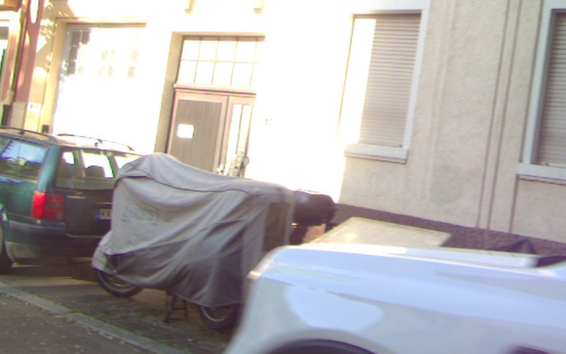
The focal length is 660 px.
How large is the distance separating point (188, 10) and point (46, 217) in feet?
18.9

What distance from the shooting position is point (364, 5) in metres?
9.44

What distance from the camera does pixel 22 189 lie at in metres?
7.44

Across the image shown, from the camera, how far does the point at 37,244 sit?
7232mm

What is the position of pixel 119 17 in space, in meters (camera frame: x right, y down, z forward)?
(-2.93, -2.90, 13.44)

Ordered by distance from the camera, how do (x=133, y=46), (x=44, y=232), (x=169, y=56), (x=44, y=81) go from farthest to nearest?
(x=133, y=46)
(x=44, y=81)
(x=169, y=56)
(x=44, y=232)

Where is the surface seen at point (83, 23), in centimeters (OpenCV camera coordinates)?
(-384, -298, 1454)

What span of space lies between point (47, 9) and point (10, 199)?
8426mm

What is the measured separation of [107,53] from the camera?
15.9 metres

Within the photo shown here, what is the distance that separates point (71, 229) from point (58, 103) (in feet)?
27.2

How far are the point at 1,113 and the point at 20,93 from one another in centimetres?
71

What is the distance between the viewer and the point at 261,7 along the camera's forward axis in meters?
10.9

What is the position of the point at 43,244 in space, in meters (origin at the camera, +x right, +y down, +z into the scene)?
(-2.25, 0.63, 7.18)

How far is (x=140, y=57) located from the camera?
44.1 feet

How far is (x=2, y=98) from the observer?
15.9 meters

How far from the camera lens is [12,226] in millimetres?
7413

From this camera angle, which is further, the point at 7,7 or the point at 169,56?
the point at 7,7

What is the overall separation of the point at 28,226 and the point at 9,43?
384 inches

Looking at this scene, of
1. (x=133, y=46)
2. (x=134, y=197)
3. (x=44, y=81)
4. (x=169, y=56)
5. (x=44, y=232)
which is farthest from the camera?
(x=133, y=46)

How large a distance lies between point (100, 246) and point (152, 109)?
5.66 metres

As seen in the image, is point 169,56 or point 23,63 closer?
point 169,56

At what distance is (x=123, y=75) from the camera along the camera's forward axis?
13733 millimetres

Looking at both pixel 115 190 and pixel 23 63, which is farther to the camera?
pixel 23 63
